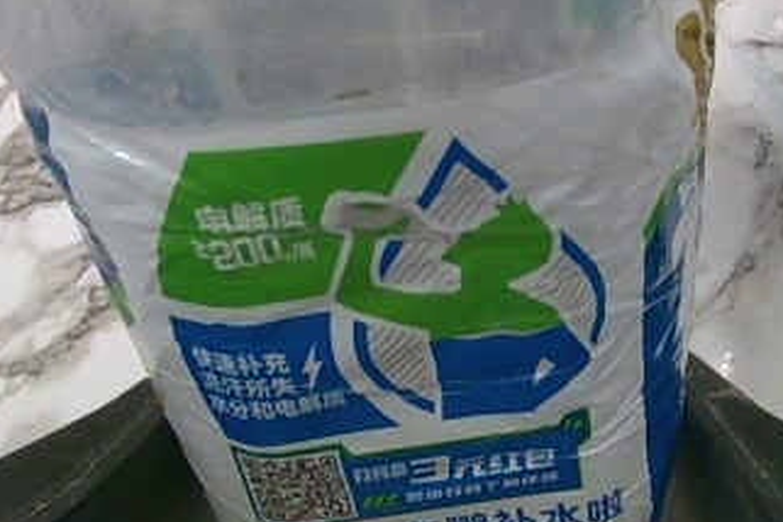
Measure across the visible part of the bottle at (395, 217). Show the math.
Real size ≈ 5.4 cm
Endpoints: (76, 217), (693, 217)
Size in pixels = 693 - 76 = 617 px
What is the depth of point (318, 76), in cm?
7.0
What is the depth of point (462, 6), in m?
0.069
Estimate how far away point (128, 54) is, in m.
0.070
